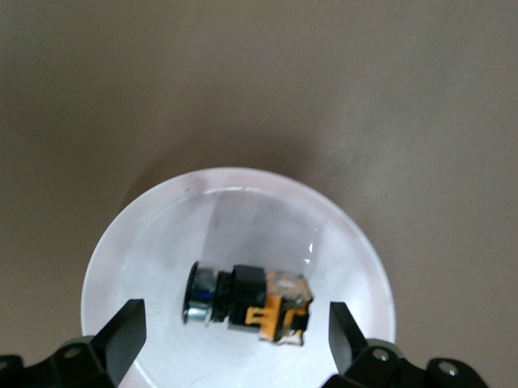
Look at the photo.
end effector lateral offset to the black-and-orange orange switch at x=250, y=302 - right: 0.5 centimeters
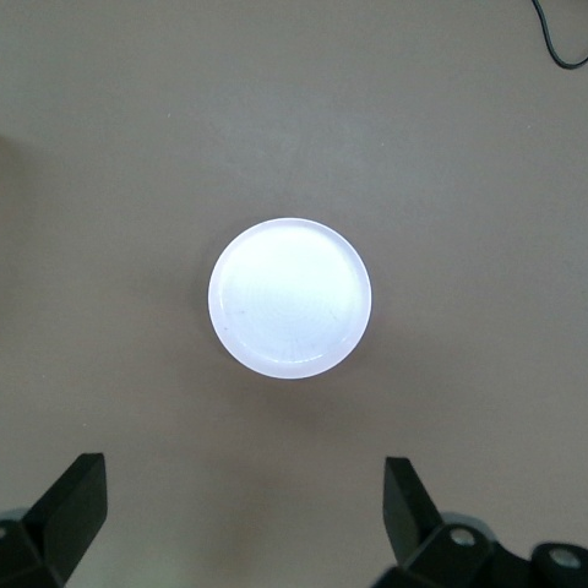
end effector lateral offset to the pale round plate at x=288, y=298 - right: 2.3 centimeters
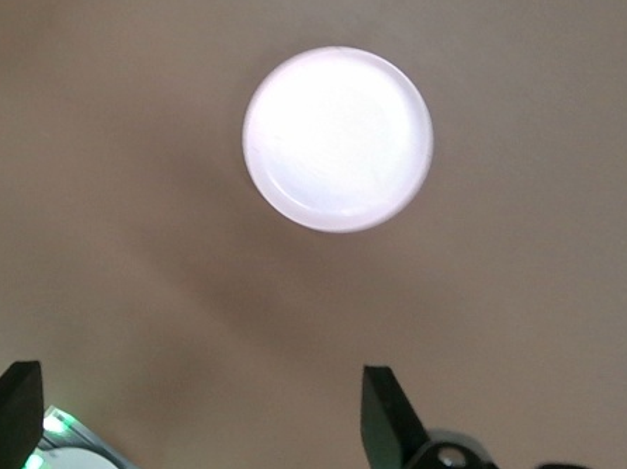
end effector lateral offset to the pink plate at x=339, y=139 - right: 11.3 centimeters
